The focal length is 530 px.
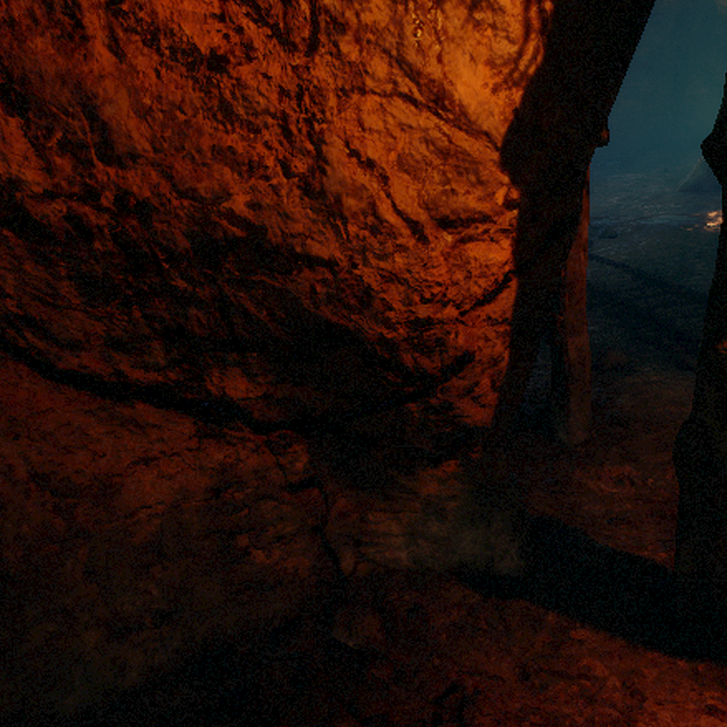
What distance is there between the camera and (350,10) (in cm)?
162

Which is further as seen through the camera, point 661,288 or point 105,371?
point 661,288

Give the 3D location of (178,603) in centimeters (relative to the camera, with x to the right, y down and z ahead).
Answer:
(-92, 118, 256)

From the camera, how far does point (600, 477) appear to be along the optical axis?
3.81m

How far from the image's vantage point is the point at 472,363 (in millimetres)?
2356

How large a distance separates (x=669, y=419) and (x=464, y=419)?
2.36 meters

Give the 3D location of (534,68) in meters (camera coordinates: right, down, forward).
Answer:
(0.60, -1.06, 1.93)

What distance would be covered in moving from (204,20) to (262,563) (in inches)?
94.7

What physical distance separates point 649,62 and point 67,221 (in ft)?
79.9

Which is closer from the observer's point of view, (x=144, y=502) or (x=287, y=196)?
(x=287, y=196)

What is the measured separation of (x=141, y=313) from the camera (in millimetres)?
1995

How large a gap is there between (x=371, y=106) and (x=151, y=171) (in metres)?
0.77

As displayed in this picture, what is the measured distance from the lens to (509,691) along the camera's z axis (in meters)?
2.47

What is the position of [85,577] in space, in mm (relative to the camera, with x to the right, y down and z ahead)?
(-1268, 970, 2330)

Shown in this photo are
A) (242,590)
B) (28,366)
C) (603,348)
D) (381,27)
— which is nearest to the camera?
(381,27)

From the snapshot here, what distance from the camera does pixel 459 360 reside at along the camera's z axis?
2313 mm

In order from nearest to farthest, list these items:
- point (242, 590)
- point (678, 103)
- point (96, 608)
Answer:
1. point (96, 608)
2. point (242, 590)
3. point (678, 103)

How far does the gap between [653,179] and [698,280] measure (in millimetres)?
9822

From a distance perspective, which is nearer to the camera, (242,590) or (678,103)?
(242,590)

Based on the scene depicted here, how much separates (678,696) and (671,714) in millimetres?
95

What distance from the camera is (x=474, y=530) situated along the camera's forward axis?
9.99 feet

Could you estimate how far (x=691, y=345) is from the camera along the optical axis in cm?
521

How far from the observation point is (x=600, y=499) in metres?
3.63
